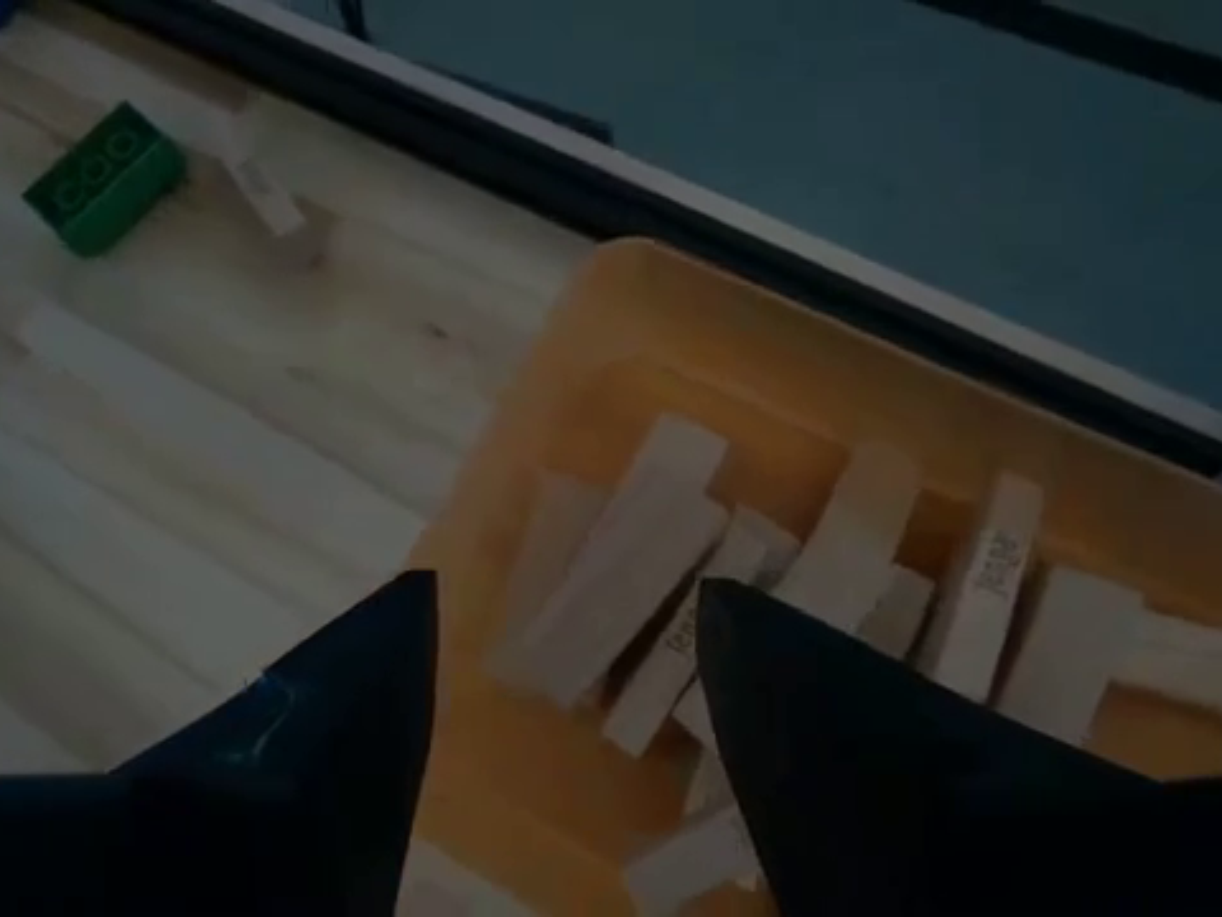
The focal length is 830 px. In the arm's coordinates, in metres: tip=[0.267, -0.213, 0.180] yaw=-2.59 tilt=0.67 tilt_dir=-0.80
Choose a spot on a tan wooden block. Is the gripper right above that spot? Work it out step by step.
Tan wooden block: pixel (968, 625)
Where the gripper would land: (618, 663)
Gap right in the picture ≈ 0.100 m
Gap up in the picture ≈ 0.010 m
Picture right, in the arm's axes = (cos(yaw), sin(yaw)) = (cos(-2.59), sin(-2.59)) = (-0.852, -0.524)
Picture up, in the arm's axes = (-sin(yaw), cos(yaw)) = (0.524, -0.852)
Move = gap right × picture right + gap up × picture up = 0.100 × (-0.852, -0.524) + 0.010 × (0.524, -0.852) = (-0.080, -0.061) m
New position = tip + move = (0.267, -0.213) + (-0.080, -0.061) = (0.187, -0.274) m
Length of the move = √((-0.080)² + (-0.061)²) = 0.101 m
Lined up (within 0.02 m)? 0.101 ≥ 0.02, so no
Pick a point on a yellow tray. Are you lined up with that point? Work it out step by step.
Yellow tray: pixel (670, 340)
Where the gripper would land: (618, 663)
Gap right in the picture ≈ 0.023 m
Gap up in the picture ≈ 0.119 m
Picture right, in the arm's axes = (cos(yaw), sin(yaw)) = (cos(-2.59), sin(-2.59)) = (-0.852, -0.524)
Picture up, in the arm's axes = (-sin(yaw), cos(yaw)) = (0.524, -0.852)
Move = gap right × picture right + gap up × picture up = 0.023 × (-0.852, -0.524) + 0.119 × (0.524, -0.852) = (0.043, -0.113) m
New position = tip + move = (0.267, -0.213) + (0.043, -0.113) = (0.310, -0.326) m
Length of the move = √(0.043² + (-0.113)²) = 0.121 m
Lined up (within 0.02 m)? 0.121 ≥ 0.02, so no
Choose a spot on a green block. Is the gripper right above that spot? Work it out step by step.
Green block: pixel (120, 169)
Where the gripper would land: (618, 663)
Gap right in the picture ≈ -0.206 m
Gap up in the picture ≈ 0.211 m
Picture right, in the arm's axes = (cos(yaw), sin(yaw)) = (cos(-2.59), sin(-2.59)) = (-0.852, -0.524)
Picture up, in the arm's axes = (-sin(yaw), cos(yaw)) = (0.524, -0.852)
Move = gap right × picture right + gap up × picture up = -0.206 × (-0.852, -0.524) + 0.211 × (0.524, -0.852) = (0.286, -0.072) m
New position = tip + move = (0.267, -0.213) + (0.286, -0.072) = (0.553, -0.285) m
Length of the move = √(0.286² + (-0.072)²) = 0.295 m
Lined up (within 0.02 m)? 0.295 ≥ 0.02, so no
